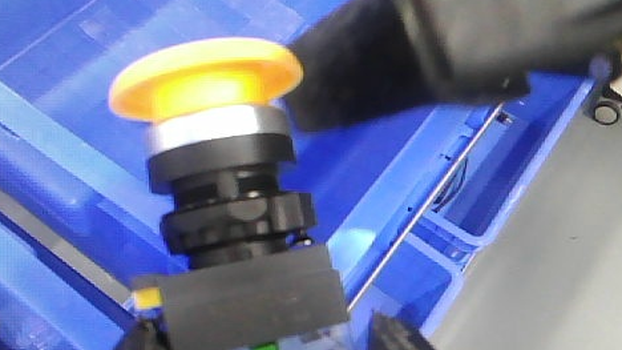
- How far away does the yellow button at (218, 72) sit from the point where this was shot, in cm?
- 12.0cm
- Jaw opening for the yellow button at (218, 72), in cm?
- 1.2cm
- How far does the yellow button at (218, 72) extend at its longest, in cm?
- 3.6cm
